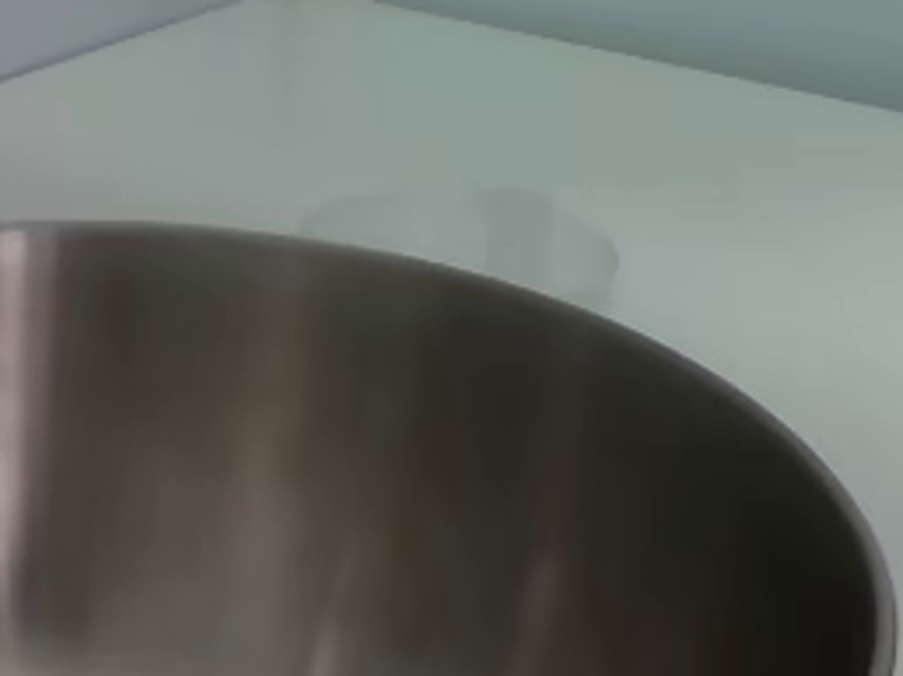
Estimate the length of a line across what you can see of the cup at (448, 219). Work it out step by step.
Physical size ~ 9.7 cm
Opposite edges: (351, 194), (619, 264)
Apparent size = sqrt((619 - 351)**2 + (264 - 194)**2) = 277 px
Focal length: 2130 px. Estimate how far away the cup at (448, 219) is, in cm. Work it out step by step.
Distance from the camera = focal length * physical size / apparent size = 2130 * 9.7 / 277 = 74.6 cm
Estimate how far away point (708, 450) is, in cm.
37.6
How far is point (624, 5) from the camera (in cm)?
97.6
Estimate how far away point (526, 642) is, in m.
0.394
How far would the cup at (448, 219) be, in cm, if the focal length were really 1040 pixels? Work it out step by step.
Distance from the camera = focal length * physical size / apparent size = 1040 * 9.7 / 277 = 36.4 cm
